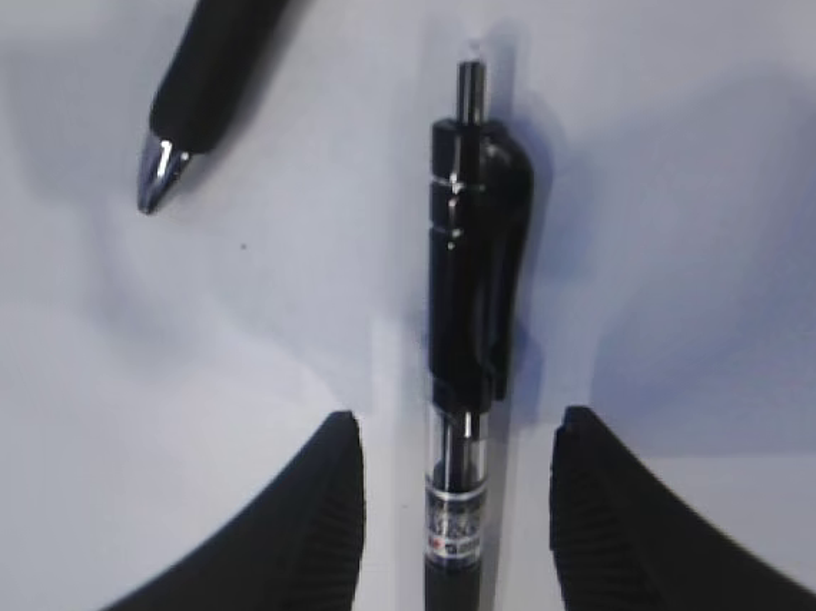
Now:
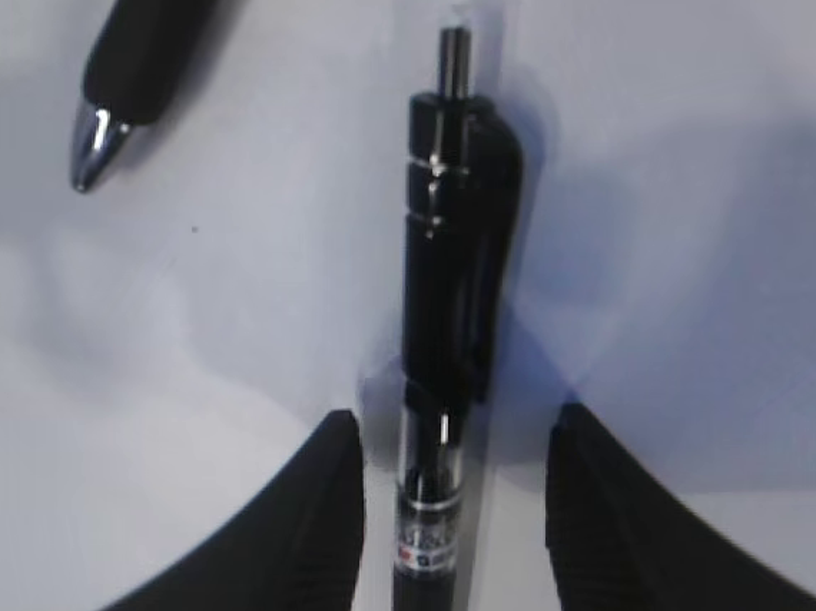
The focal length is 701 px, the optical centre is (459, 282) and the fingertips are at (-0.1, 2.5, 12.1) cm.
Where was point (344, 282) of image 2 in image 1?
[376, 290]
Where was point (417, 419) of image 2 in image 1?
[443, 416]
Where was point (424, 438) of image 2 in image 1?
[450, 433]
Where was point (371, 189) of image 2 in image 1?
[399, 206]
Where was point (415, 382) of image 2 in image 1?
[441, 381]
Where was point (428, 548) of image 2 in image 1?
[456, 537]
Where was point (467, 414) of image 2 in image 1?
[488, 409]
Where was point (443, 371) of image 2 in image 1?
[465, 370]
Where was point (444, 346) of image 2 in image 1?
[465, 347]
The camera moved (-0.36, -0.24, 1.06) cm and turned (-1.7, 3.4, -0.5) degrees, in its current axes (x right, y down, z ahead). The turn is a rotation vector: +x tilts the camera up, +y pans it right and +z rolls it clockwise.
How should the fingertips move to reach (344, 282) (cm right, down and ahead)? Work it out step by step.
Same point in image 1: (376, 290)
Lens distortion: small
Without the rotation = (376, 290) rotated by (1.7, -3.4, 0.5) degrees = (333, 268)
Disparity in y = 268 - 282 = -14 px
Pixels from centre = 268 - 282 = -14 px
Depth = (focal length * move down - pixels from centre * move ahead) / disparity = (701 * (-0.24) - (-14) * 1.06) / (-14) = (-168.24 - (-14.84)) / (-14) = -153.4 / (-14) = 11.0 cm
Right of the camera = (x - centre x) * depth / focal length = (344 - 459) * 11.0 / 701 = -1.8 cm
Down from the camera = (y - centre y) * depth / focal length = (282 - 282) * 11.0 / 701 = 0.0 cm
From the fingertips = (right, down, depth) - fingertips = (-1.8, 0.0, 11.0) - (-0.1, 2.5, 12.1) = (-1.7, -2.5, -1.1) cm
Between the fingers? no
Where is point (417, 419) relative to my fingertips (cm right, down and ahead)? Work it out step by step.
Same point in image 1: (443, 416)
Lens distortion: small
Without the rotation = (443, 416) rotated by (1.7, -3.4, 0.5) degrees = (400, 395)
Disparity in y = 395 - 419 = -24 px
Pixels from centre = 395 - 282 = 113 px
Depth = (focal length * move down - pixels from centre * move ahead) / disparity = (701 * (-0.24) - 113 * 1.06) / (-24) = (-168.24 - 119.78) / (-24) = -288.02 / (-24) = 12.0 cm
Right of the camera = (x - centre x) * depth / focal length = (417 - 459) * 12.0 / 701 = -0.7 cm
Down from the camera = (y - centre y) * depth / focal length = (419 - 282) * 12.0 / 701 = 2.3 cm
From the fingertips = (right, down, depth) - fingertips = (-0.7, 2.3, 12.0) - (-0.1, 2.5, 12.1) = (-0.6, -0.2, -0.1) cm
Between the fingers? yes
